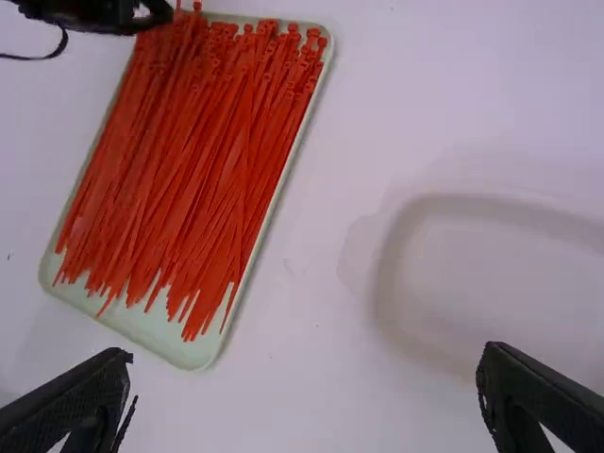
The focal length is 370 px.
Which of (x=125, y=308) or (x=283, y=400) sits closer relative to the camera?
(x=283, y=400)

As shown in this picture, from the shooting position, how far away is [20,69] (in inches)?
21.41

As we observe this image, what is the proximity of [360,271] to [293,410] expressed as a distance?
13.9 centimetres

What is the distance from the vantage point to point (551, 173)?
11.61 inches

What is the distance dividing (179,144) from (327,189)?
176 millimetres

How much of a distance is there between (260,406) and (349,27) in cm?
38.3

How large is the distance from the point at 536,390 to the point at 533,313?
24.2 cm

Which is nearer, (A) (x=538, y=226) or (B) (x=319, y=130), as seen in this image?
(A) (x=538, y=226)

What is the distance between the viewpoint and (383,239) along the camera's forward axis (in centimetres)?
28.8

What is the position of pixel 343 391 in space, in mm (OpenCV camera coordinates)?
(34, 135, 310)

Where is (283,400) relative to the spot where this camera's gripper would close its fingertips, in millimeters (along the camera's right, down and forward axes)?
(-18, 115, 230)

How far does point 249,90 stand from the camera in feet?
1.279

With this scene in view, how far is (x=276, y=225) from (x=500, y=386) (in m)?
0.289

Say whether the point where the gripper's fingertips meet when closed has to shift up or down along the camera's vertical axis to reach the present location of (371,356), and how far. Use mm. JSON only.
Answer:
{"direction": "down", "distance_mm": 70}

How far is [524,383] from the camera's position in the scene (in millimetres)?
76

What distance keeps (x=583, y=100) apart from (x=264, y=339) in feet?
1.109

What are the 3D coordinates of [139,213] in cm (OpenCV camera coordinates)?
(-18.0, -1.9, 40.4)

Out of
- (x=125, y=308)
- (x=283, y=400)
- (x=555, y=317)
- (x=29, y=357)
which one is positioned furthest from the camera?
(x=29, y=357)

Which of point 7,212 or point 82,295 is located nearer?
point 82,295

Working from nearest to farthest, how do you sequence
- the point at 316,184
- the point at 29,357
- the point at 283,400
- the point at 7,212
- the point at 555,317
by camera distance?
the point at 555,317, the point at 283,400, the point at 316,184, the point at 29,357, the point at 7,212

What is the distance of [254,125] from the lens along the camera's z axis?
1.259ft

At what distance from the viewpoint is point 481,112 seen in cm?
32.2

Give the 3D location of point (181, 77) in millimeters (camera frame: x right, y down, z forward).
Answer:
(-139, -175, 421)

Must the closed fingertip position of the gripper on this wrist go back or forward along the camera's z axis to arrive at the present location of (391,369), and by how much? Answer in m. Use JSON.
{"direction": "forward", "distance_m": 0.207}

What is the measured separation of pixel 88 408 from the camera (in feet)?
0.256

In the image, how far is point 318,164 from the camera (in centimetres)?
36.2

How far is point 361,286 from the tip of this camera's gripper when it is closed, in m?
0.195
